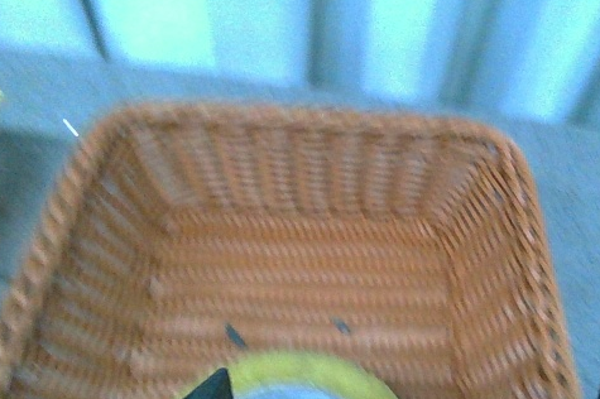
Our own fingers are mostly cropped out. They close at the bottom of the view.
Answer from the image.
The end effector points straight at the tape after shifting 1.9 inches to the left and 3.8 inches down.
The left/right displacement of the brown basket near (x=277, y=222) relative to the tool tip is 2.4 inches to the left.
Depth-wise, along the approach, the tape lies in front of the fingers by 4.0 inches.
